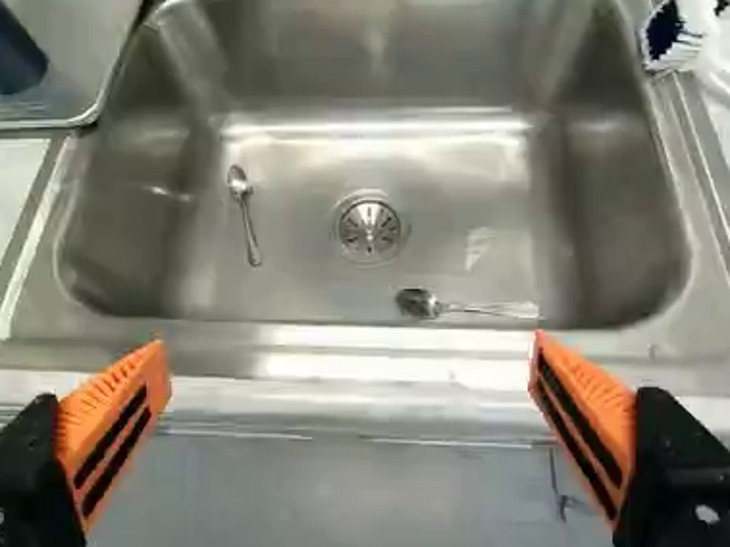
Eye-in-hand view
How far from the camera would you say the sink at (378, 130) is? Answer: Estimated at 67.5 cm.
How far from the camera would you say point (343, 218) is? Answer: Estimated at 65.0 cm.
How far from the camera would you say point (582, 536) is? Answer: Estimated at 108.0 cm.
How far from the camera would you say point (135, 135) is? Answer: Estimated at 50.7 cm.
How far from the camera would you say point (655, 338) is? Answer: Estimated at 35.0 cm.
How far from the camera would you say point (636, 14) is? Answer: Estimated at 47.0 cm.
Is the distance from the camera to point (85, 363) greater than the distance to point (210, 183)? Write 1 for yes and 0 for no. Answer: 0
